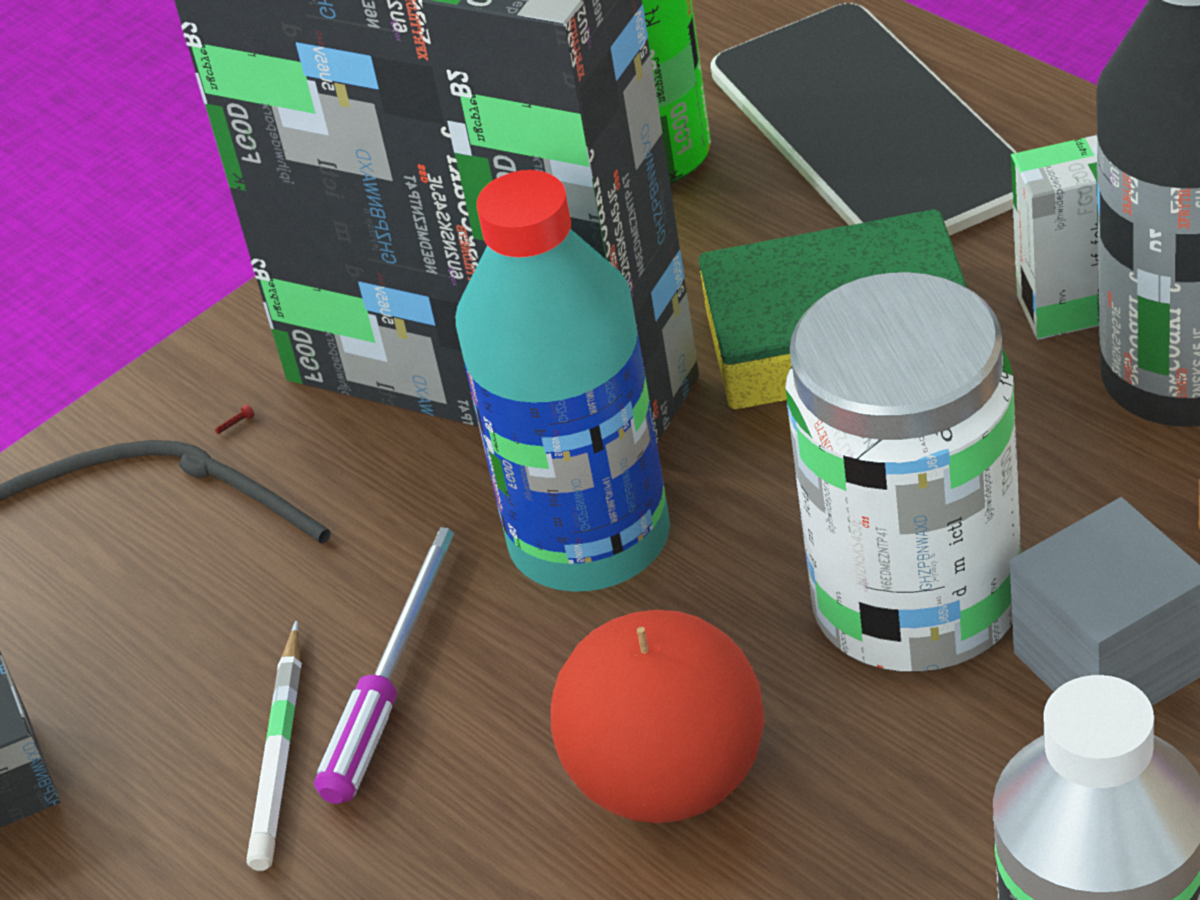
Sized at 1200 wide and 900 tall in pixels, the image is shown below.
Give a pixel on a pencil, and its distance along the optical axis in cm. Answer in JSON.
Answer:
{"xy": [275, 756], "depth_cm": 95.4}

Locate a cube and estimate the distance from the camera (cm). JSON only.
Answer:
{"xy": [1108, 604], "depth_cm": 89.9}

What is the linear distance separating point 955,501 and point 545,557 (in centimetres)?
17.2

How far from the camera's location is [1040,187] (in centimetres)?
101.7

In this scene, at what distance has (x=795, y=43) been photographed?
1212mm

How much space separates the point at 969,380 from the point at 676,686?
136 mm

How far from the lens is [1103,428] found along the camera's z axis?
102.5 cm

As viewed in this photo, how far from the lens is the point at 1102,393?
1038 mm

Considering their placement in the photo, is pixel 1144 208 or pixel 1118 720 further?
pixel 1144 208

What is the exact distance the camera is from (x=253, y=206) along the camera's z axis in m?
1.040

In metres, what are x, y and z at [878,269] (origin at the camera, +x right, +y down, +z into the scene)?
(0.108, -0.070, 1.061)

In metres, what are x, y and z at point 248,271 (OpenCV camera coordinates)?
(-0.284, -0.144, 2.211)

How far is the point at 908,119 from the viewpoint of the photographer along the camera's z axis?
116.2 centimetres

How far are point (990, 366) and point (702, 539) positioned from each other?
174 mm

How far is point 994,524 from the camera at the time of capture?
911 millimetres

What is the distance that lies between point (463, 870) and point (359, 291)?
24.4 cm

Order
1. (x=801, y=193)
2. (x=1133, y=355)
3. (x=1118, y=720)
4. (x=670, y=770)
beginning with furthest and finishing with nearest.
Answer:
(x=801, y=193), (x=1133, y=355), (x=670, y=770), (x=1118, y=720)

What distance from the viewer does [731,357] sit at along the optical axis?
3.408 ft

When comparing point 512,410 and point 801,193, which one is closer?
point 512,410
